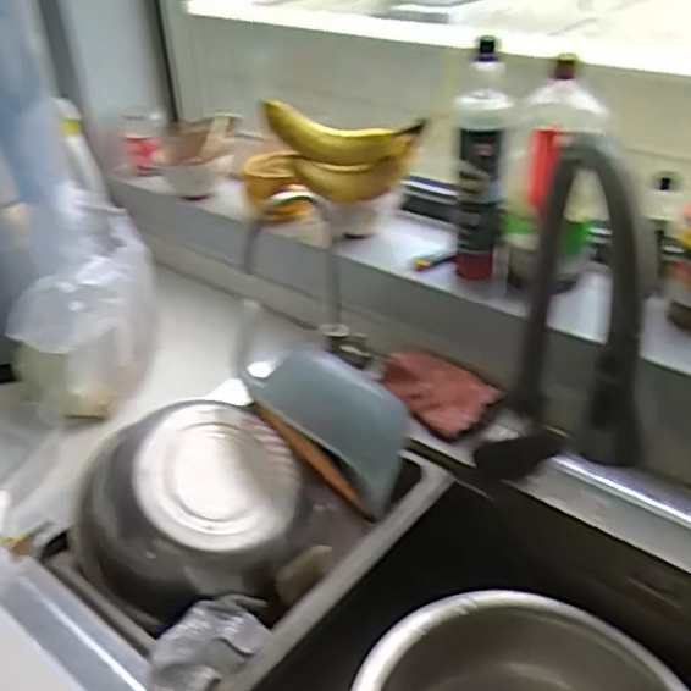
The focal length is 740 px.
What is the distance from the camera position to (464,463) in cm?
82.8

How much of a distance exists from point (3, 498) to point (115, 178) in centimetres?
62.3

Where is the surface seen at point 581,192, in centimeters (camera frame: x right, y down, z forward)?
(24.9, -16.1, 77.6)

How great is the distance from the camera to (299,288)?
104.2 centimetres

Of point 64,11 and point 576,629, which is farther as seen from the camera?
point 64,11

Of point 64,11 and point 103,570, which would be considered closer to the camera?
point 103,570

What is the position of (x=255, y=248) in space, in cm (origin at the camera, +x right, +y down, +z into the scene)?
(-13.0, -14.0, 106.7)

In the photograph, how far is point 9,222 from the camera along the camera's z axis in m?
0.932

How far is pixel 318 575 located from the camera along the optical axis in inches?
28.72

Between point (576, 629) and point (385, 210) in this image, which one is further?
point (385, 210)

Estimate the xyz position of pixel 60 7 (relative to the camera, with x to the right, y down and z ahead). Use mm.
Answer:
(-404, -479, 1046)

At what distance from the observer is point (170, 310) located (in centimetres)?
109.6

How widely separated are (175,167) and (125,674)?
29.02 inches

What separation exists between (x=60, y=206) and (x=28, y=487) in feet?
1.122

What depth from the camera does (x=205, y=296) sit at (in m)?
1.126

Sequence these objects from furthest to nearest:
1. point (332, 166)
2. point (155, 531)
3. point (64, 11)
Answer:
point (64, 11)
point (332, 166)
point (155, 531)

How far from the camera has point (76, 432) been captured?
2.838ft

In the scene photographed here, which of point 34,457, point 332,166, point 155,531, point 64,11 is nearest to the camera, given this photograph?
point 155,531

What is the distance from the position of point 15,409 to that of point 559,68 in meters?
0.713

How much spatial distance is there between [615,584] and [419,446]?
244 mm

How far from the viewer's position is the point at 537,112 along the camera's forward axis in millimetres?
819

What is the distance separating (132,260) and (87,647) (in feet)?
1.462

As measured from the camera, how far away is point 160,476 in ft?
2.354
